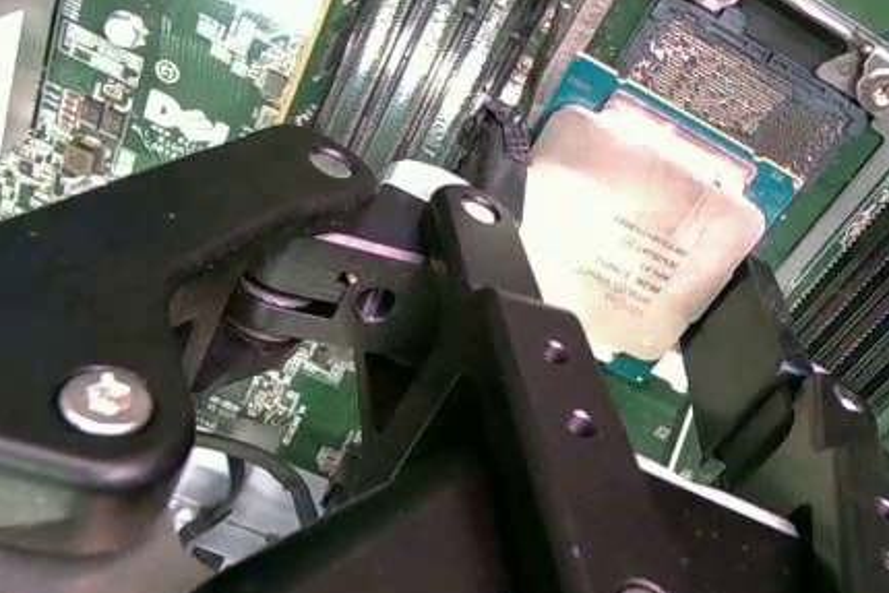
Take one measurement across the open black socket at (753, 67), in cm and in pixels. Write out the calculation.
Real size ≈ 5.2 cm
Opposite edges: (654, 7), (859, 131)
Apparent size = √((859 − 654)² + (131 − 7)²) = 240 px
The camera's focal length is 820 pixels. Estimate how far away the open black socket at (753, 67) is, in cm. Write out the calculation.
Depth = focal length × real size / apparent size = 820 × 5.2 / 240 = 17.8 cm
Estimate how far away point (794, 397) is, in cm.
12.8
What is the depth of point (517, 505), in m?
0.073
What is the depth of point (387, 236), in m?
0.110
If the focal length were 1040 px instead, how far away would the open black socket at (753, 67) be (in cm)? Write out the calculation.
Depth = focal length × real size / apparent size = 1040 × 5.2 / 240 = 22.5 cm
